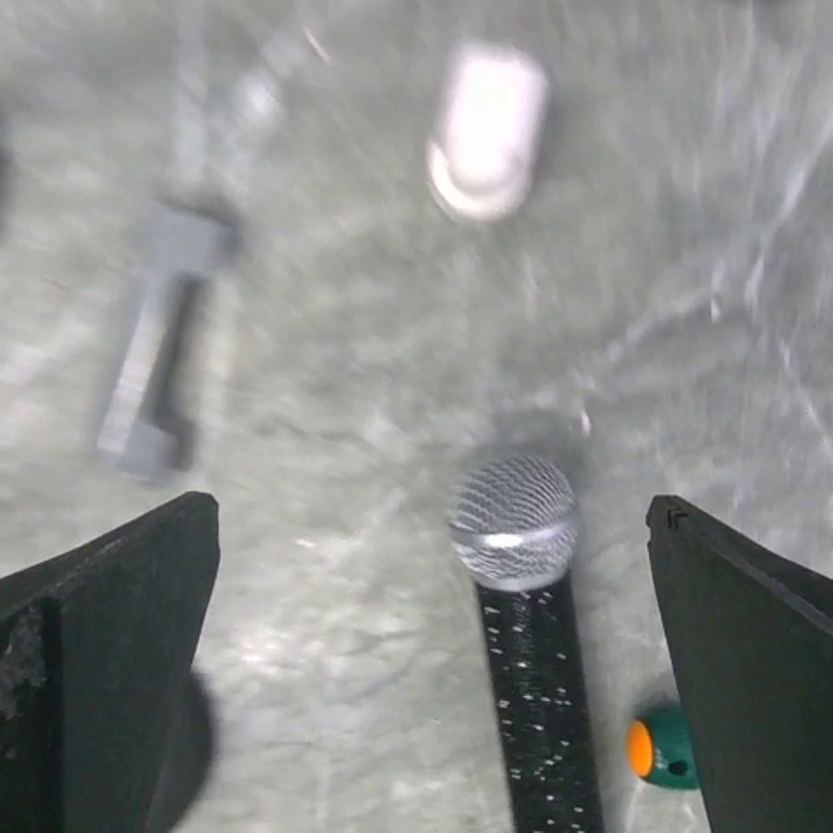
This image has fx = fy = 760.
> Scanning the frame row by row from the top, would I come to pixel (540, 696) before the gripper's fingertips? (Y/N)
N
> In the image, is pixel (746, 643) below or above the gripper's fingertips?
below
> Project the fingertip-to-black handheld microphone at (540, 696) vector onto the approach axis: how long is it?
about 2.5 cm
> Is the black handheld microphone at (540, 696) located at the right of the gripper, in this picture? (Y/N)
Y
